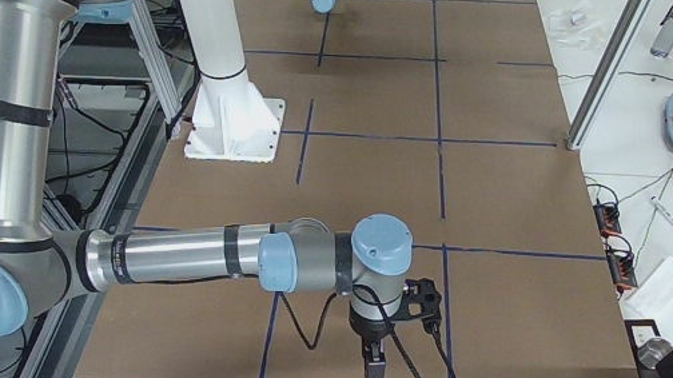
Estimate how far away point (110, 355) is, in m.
1.07
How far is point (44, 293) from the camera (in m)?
0.63
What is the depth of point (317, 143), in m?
1.46
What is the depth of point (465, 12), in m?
1.88
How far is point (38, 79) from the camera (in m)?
0.56
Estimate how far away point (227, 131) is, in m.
1.38
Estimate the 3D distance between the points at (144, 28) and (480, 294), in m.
1.04
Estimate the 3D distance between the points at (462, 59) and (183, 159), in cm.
100.0
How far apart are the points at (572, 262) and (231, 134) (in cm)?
96.9
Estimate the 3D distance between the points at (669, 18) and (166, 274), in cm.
202.0
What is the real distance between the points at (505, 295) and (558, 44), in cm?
128.8
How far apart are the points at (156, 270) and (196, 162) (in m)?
0.75
